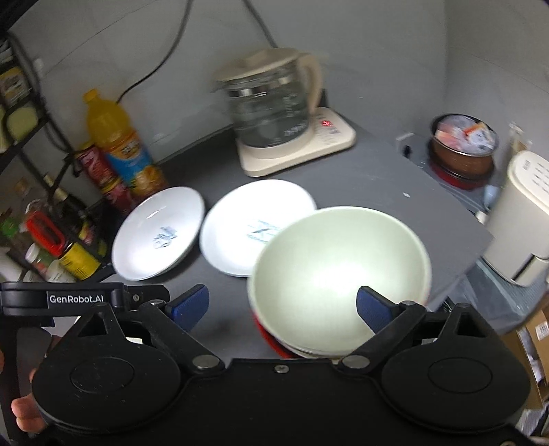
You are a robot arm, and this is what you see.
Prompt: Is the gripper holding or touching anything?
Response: The gripper's jaws are open and don't appear to be holding anything.

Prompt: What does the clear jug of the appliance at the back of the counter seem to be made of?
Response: Clear glass or plastic

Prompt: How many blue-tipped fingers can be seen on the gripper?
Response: There are two blue-tipped fingers.

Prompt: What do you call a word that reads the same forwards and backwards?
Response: A word that reads the same both ways is called a palindrome.

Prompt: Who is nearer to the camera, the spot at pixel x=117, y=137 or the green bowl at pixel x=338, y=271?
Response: Looks like the green bowl.

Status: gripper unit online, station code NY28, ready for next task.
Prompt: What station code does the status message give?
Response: The station code is NY28.

